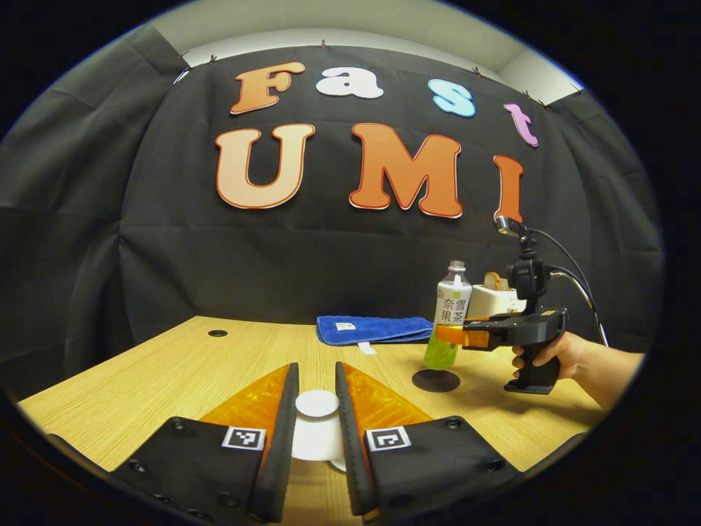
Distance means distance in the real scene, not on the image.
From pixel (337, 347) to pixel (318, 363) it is 11.1 cm.
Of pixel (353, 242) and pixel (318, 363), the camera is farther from pixel (353, 242).
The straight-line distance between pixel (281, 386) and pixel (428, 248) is 67.1 cm.
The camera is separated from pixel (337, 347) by 57.8 cm.
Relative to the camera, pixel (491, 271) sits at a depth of 72.9 cm.
